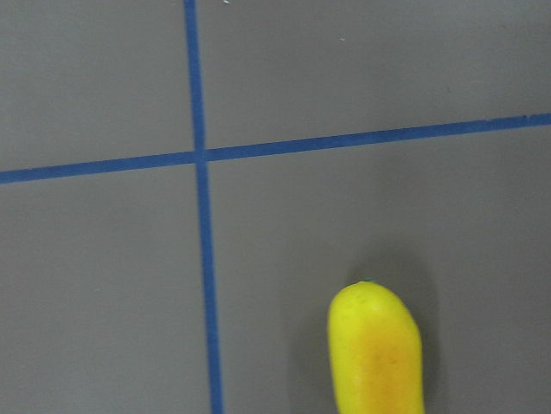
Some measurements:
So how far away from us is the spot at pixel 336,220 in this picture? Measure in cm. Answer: The camera is 31.9 centimetres from the spot at pixel 336,220.
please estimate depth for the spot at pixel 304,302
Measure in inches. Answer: Roughly 12.4 inches from the viewpoint.
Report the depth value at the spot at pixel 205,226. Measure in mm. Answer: About 319 millimetres from the camera.
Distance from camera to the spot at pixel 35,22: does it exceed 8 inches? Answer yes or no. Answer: Yes
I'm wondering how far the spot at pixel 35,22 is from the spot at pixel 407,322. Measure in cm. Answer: Just about 37.0 centimetres.
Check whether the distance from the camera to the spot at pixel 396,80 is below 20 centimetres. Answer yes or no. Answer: No
